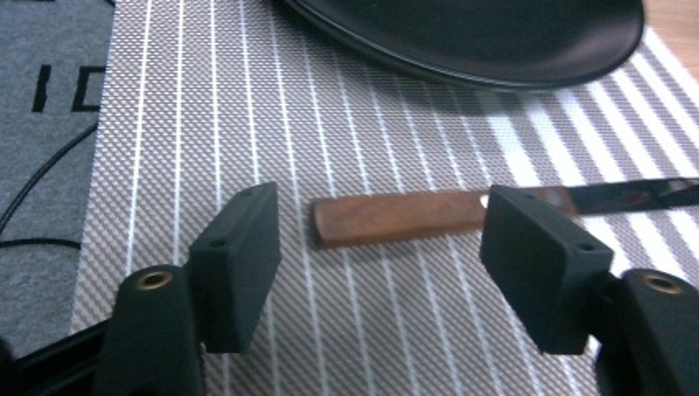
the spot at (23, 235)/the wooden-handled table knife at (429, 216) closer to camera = the wooden-handled table knife at (429, 216)
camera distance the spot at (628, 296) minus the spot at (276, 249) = -1.7 inches
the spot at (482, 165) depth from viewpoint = 5.8 inches
